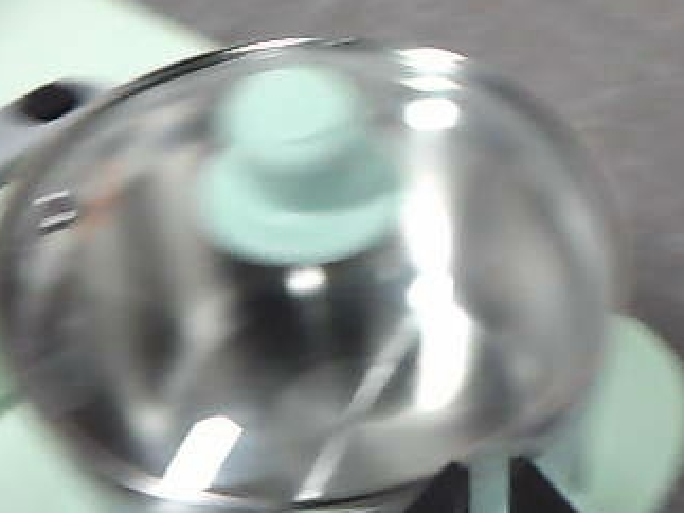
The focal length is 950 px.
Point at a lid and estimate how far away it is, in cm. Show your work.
Position in the image: (306, 272)
Opposite edges: (20, 382), (589, 167)
Size in pixels = sqrt((589 - 20)^2 + (382 - 167)^2) = 608 px
True size: about 14.9 cm
Depth = focal length * true size / size in pixels = 950 * 14.9 / 608 = 23.3 cm
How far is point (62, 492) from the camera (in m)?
0.289
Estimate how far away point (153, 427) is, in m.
0.286
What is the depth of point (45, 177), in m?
0.250
